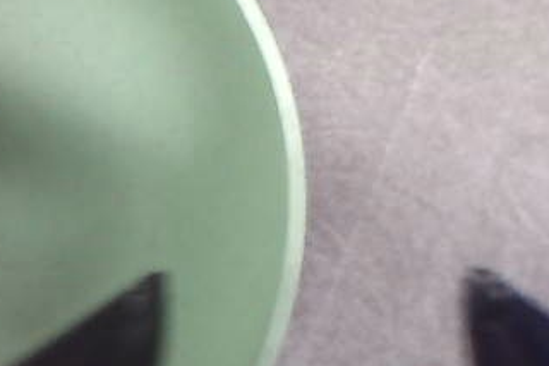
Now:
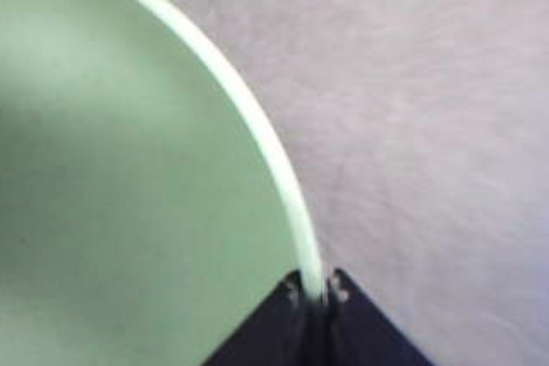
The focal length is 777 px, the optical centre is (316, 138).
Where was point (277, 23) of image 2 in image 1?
out of view
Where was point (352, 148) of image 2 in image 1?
[364, 119]
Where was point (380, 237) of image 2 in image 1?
[394, 232]
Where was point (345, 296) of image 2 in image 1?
on the gripper
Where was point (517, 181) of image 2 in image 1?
out of view
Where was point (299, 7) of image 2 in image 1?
out of view
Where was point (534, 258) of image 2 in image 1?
out of view
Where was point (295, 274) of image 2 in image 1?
on the gripper
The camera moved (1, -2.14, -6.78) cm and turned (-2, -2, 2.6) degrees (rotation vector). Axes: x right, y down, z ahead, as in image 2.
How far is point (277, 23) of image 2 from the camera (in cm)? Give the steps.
Same point in image 1: out of view, so can't triangulate
Estimated depth ≈ 34.2 cm
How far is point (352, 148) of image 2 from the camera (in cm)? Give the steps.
Same point in image 1: (364, 119)
Lens distortion: small
Corrected for the turn = (364, 119) rotated by (2, 2, -2.6) degrees = (390, 89)
Disparity in y = 89 - 148 = -59 px
Pixels from centre = 89 - 138 = -49 px
Depth = (focal length * move down - pixels from centre * move ahead) / disparity = (777 * (-2.14) - (-49) * (-6.78)) / (-59) = (-1662.78 - 332.22) / (-59) = -1995 / (-59) = 33.8 cm
